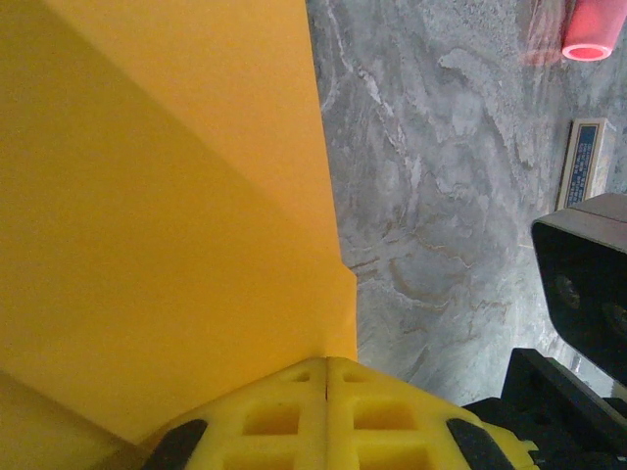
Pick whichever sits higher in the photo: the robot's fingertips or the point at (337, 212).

In the photo, the point at (337, 212) appears higher than the robot's fingertips.

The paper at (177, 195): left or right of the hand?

Left, as far as I can tell.

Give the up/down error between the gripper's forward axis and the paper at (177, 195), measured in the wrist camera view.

That's 0.052 m up, gripper frame.

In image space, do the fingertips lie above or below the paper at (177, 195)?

In the camera image, the fingertips are below the paper at (177, 195).

